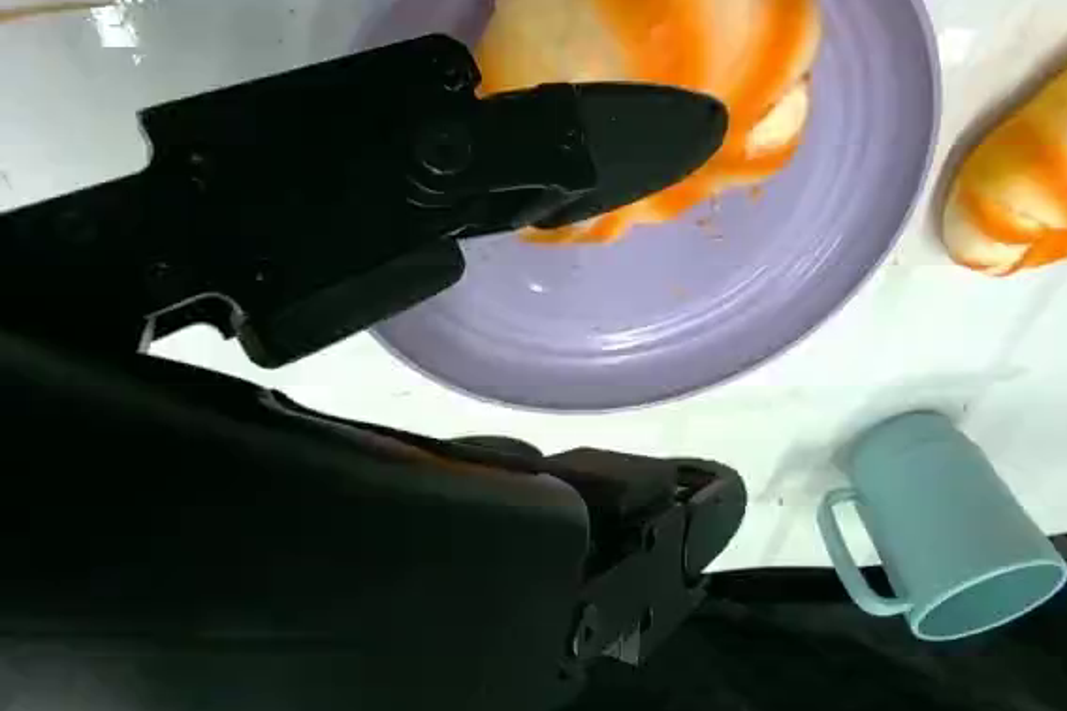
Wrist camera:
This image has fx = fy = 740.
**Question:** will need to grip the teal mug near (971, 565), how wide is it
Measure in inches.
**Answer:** Roughly 4 inches

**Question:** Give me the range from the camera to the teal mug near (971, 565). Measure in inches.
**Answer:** Roughly 13 inches

